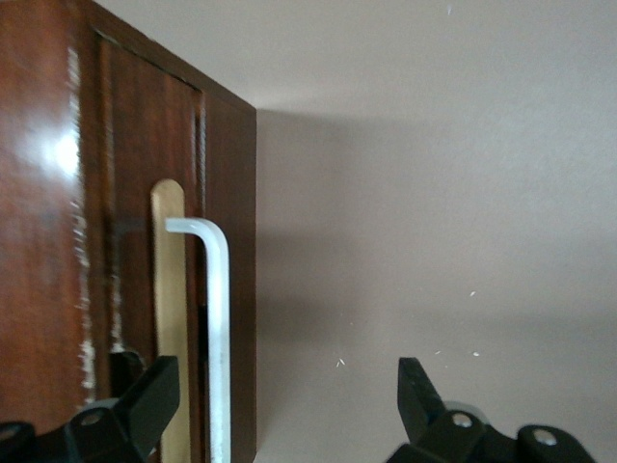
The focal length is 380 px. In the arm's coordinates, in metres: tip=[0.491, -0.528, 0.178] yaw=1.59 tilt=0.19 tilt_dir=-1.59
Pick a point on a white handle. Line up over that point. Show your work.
White handle: at (217, 251)
Going straight down, the gripper lands at: (338, 286)
Gap right in the picture ≈ -0.045 m
Gap up in the picture ≈ 0.052 m
Picture right, in the arm's axes = (cos(yaw), sin(yaw)) = (cos(1.59), sin(1.59)) = (-0.019, 1.000)
Picture up, in the arm's axes = (-sin(yaw), cos(yaw)) = (-1.000, -0.019)
Move = gap right × picture right + gap up × picture up = -0.045 × (-0.019, 1.000) + 0.052 × (-1.000, -0.019) = (-0.051, -0.046) m
Target = tip + move = (0.491, -0.528) + (-0.051, -0.046) = (0.440, -0.574) m
Length of the move = √((-0.051)² + (-0.046)²) = 0.069 m
Lined up to begin with (within 0.02 m)? 0.069 ≥ 0.02, so no
